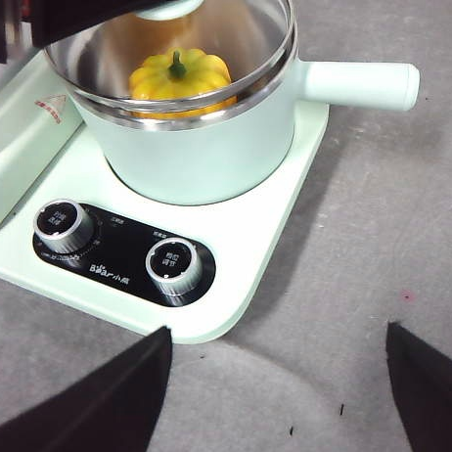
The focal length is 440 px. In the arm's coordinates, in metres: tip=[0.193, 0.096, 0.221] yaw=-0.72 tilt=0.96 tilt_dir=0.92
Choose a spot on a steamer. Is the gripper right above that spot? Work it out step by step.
Steamer: at (204, 147)
Where the gripper would land: (303, 450)
Offset right in the image ≈ -0.053 m
Offset up in the image ≈ 0.153 m
Image right, in the arm's axes = (cos(yaw), sin(yaw)) = (cos(-0.72), sin(-0.72)) = (0.752, -0.659)
Image up, in the arm's axes = (-sin(yaw), cos(yaw)) = (0.659, 0.752)
Move = offset right · image right + offset up · image up = -0.053 · (0.752, -0.659) + 0.153 · (0.659, 0.752) = (0.061, 0.150) m
New position = tip + move = (0.193, 0.096) + (0.061, 0.150) = (0.254, 0.246) m
Distance to move = √(0.061² + 0.150²) = 0.162 m
Lined up (within 0.02 m)? 0.162 ≥ 0.02, so no
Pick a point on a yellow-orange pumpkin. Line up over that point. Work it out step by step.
Yellow-orange pumpkin: at (180, 75)
Where the gripper would land: (303, 450)
Offset right in the image ≈ -0.079 m
Offset up in the image ≈ 0.228 m
Image right, in the arm's axes = (cos(yaw), sin(yaw)) = (cos(-0.72), sin(-0.72)) = (0.752, -0.659)
Image up, in the arm's axes = (-sin(yaw), cos(yaw)) = (0.659, 0.752)
Move = offset right · image right + offset up · image up = -0.079 · (0.752, -0.659) + 0.228 · (0.659, 0.752) = (0.091, 0.224) m
New position = tip + move = (0.193, 0.096) + (0.091, 0.224) = (0.284, 0.320) m
Distance to move = √(0.091² + 0.224²) = 0.242 m
Lined up already (within 0.02 m)? 0.242 ≥ 0.02, so no
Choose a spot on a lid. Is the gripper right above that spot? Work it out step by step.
Lid: at (284, 34)
Where the gripper would land: (303, 450)
Offset right in the image ≈ -0.003 m
Offset up in the image ≈ 0.230 m
Image right, in the arm's axes = (cos(yaw), sin(yaw)) = (cos(-0.72), sin(-0.72)) = (0.752, -0.659)
Image up, in the arm's axes = (-sin(yaw), cos(yaw)) = (0.659, 0.752)
Move = offset right · image right + offset up · image up = -0.003 · (0.752, -0.659) + 0.230 · (0.659, 0.752) = (0.149, 0.175) m
New position = tip + move = (0.193, 0.096) + (0.149, 0.175) = (0.342, 0.271) m
Distance to move = √(0.149² + 0.175²) = 0.230 m
Lined up (within 0.02 m)? 0.230 ≥ 0.02, so no
